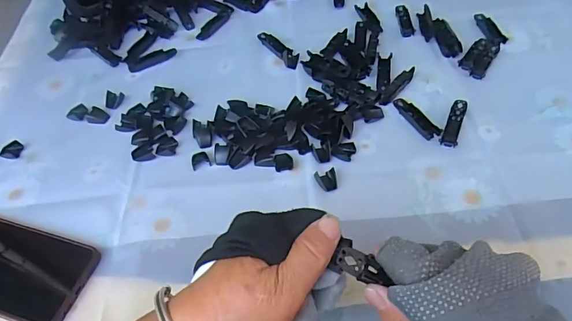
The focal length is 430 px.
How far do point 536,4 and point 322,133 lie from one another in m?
0.370

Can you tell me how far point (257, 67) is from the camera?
54.0 cm

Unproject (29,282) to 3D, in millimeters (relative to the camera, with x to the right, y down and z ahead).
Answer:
(-340, 162, 569)

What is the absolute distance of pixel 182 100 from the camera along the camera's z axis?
0.506 m

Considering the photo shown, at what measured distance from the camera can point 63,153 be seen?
480mm

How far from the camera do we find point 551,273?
1.151ft

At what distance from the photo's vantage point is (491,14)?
0.562 meters

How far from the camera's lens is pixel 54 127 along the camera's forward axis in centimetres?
50.4

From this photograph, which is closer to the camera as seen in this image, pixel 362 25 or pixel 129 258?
pixel 129 258

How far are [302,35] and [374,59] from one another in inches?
4.11

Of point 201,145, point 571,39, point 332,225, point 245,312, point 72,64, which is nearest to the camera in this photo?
point 245,312

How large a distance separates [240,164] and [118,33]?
304 millimetres

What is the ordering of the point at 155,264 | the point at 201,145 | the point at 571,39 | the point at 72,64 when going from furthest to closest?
1. the point at 72,64
2. the point at 571,39
3. the point at 201,145
4. the point at 155,264

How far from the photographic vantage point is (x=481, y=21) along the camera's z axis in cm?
55.0

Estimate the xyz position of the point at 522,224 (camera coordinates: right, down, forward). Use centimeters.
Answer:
(20.5, 5.6, 37.4)

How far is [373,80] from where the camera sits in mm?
498

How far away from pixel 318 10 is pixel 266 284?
0.472 m

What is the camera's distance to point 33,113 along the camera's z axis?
519 millimetres

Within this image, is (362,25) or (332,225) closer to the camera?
(332,225)

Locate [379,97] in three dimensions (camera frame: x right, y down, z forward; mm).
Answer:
(105, -70, 481)

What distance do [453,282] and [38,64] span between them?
580mm

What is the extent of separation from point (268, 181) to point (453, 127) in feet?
0.648

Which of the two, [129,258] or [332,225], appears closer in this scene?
[332,225]
